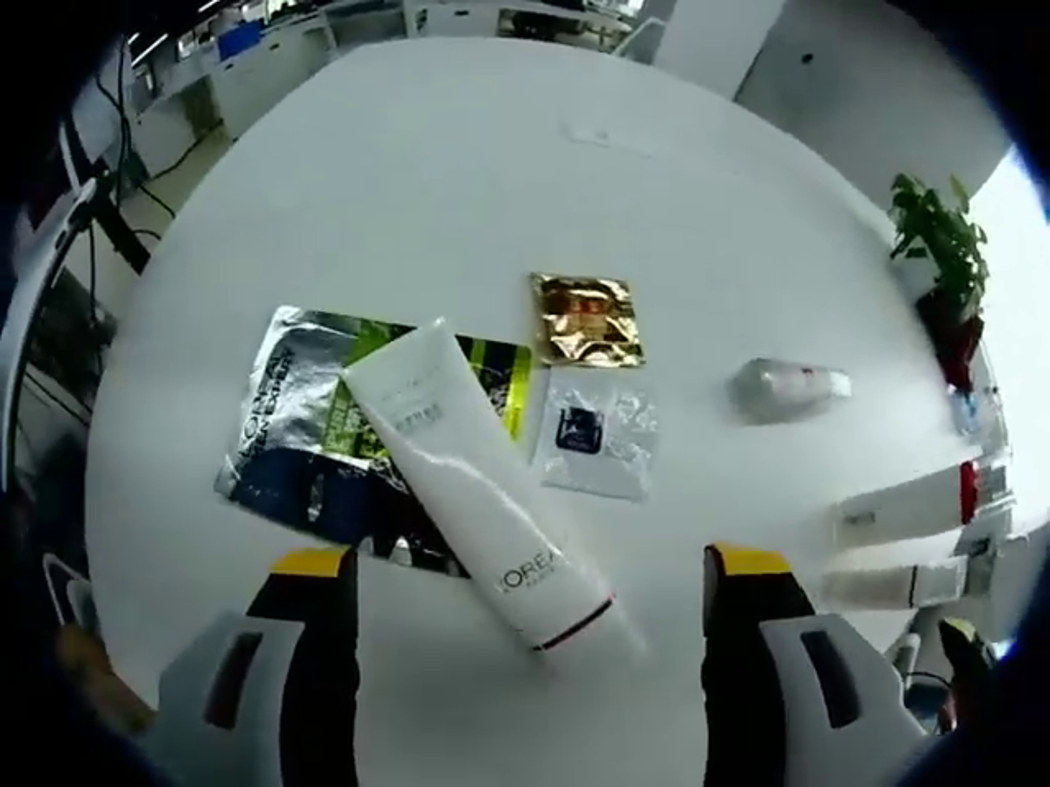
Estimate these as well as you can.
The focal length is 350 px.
### Looking at the white Revitalift tube at column 417, row 389, how wide is it? A rough figure will do.
47 millimetres

### Okay, the small bottle at column 775, row 392 versus the white Revitalift tube at column 417, row 389: which one's closer to the camera?
the white Revitalift tube

